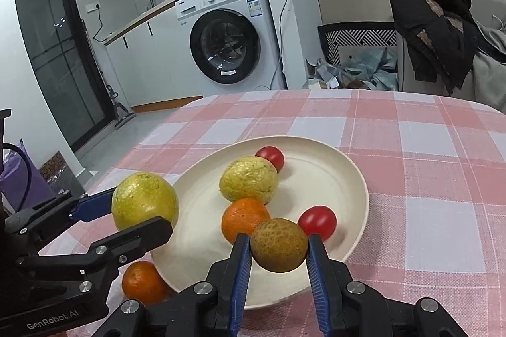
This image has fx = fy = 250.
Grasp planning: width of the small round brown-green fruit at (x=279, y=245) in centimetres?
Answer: 2.7 cm
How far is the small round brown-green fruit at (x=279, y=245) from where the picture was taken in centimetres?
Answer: 10.9 cm
